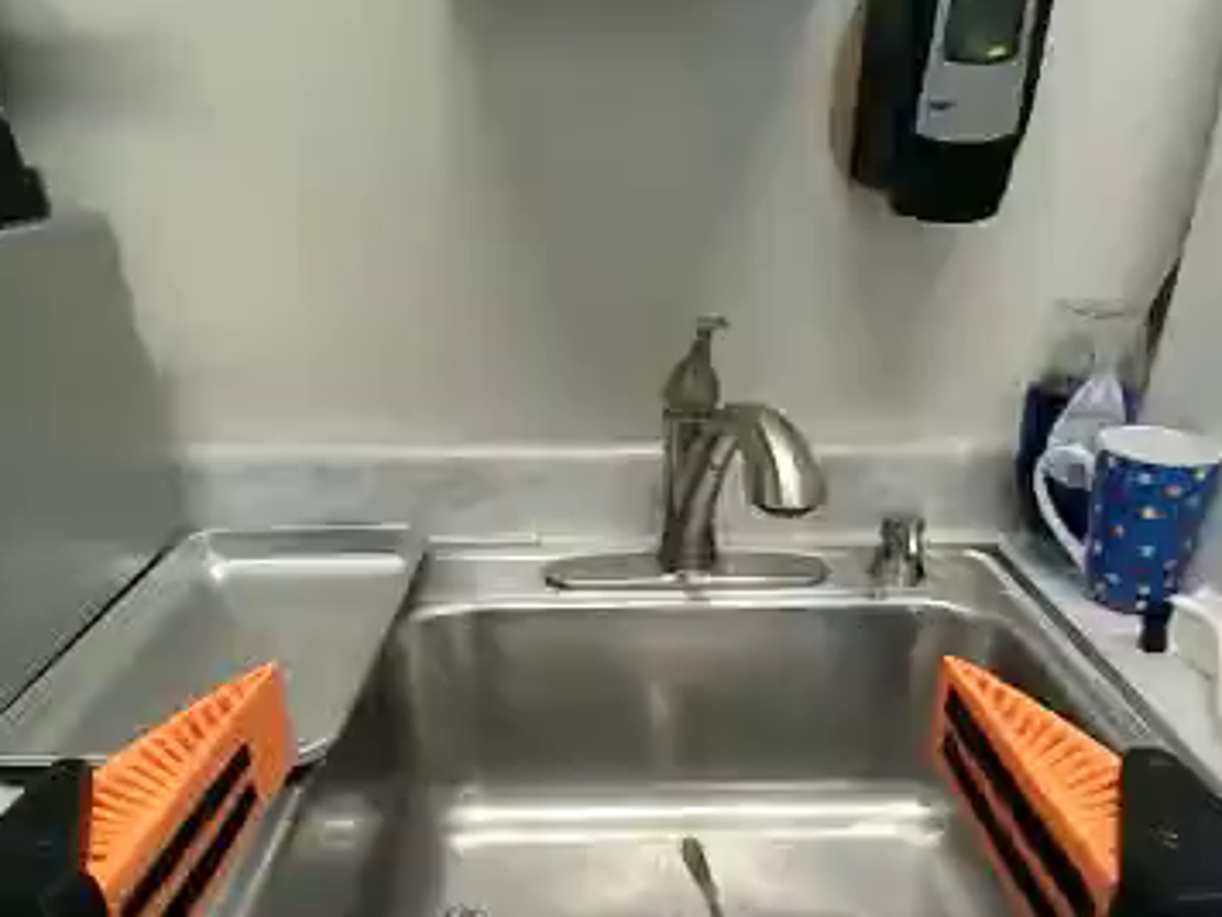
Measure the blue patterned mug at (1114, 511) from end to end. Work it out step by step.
True size ≈ 14.7 cm
Opposite edges: (1088, 592), (1143, 426)
Size in pixels = √((1143 − 1088)² + (592 − 426)²) = 175 px
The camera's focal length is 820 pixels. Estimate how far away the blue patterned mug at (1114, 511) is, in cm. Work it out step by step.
Depth = focal length × true size ÷ size in pixels = 820 × 14.7 ÷ 175 = 68.9 cm
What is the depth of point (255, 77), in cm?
68.3
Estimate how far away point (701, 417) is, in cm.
68.4
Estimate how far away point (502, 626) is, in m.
0.724
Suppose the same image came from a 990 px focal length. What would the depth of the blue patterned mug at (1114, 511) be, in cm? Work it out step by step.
Depth = focal length × true size ÷ size in pixels = 990 × 14.7 ÷ 175 = 83.2 cm
